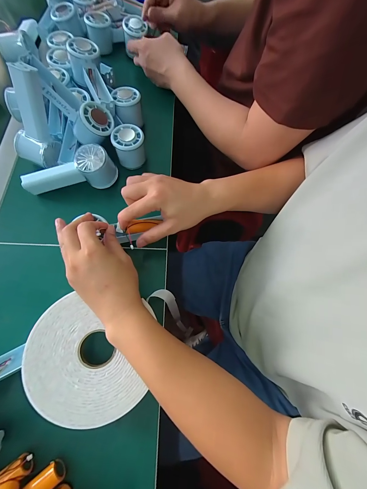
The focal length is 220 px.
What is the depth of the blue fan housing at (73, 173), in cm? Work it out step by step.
Edges: (20, 177), (117, 168)
Real size ≈ 17.1 cm
Size in the image = √((117 - 20)² + (177 - 168)²) = 97 px
Depth = focal length × real size / size in the image = 220 × 17.1 / 97 = 38.8 cm
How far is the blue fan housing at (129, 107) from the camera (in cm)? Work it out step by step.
Edges: (127, 86), (127, 123)
Real size ≈ 7.4 cm
Size in the image = 123 - 86 = 37 px
Depth = focal length × real size / size in the image = 220 × 7.4 / 37 = 44.0 cm
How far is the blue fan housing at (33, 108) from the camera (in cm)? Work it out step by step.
Edges: (31, 66), (39, 166)
Real size ≈ 16.6 cm
Size in the image = √((39 - 31)² + (166 - 66)²) = 100 px
Depth = focal length × real size / size in the image = 220 × 16.6 / 100 = 36.5 cm
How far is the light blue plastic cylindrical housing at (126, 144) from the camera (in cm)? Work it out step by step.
Edges: (128, 123), (128, 169)
Real size ≈ 8.6 cm
Size in the image = 169 - 123 = 46 px
Depth = focal length × real size / size in the image = 220 × 8.6 / 46 = 41.1 cm
